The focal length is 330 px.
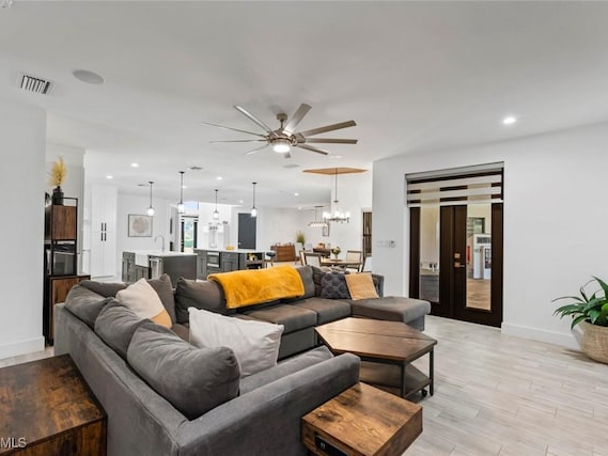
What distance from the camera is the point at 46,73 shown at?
2.68 meters

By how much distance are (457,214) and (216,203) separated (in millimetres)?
9769

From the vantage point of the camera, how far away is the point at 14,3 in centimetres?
186

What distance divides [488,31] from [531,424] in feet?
8.89

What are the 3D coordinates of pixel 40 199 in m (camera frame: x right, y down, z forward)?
(-2.89, -0.32, 3.52)

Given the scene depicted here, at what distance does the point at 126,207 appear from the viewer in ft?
33.5

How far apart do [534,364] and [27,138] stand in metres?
5.86

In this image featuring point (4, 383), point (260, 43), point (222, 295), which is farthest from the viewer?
point (222, 295)

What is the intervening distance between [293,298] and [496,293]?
2986 mm

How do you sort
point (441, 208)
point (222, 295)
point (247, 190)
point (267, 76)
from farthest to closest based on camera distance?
point (247, 190) > point (441, 208) > point (222, 295) > point (267, 76)

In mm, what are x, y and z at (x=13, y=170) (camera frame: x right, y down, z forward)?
(-3026, -600, 3333)

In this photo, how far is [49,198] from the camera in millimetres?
4141

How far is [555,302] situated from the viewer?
419 cm

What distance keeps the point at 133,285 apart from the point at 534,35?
3.45 metres

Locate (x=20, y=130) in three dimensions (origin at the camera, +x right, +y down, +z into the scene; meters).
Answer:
(-2.99, -1.02, 3.38)

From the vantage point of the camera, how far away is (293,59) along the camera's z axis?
2.48 metres

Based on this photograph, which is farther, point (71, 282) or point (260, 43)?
point (71, 282)

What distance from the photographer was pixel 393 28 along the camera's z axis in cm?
212

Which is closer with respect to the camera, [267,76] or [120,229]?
[267,76]

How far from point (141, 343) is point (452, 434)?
208 centimetres

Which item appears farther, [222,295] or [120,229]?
[120,229]

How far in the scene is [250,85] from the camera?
2.90 m

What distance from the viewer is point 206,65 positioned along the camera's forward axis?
2561 mm
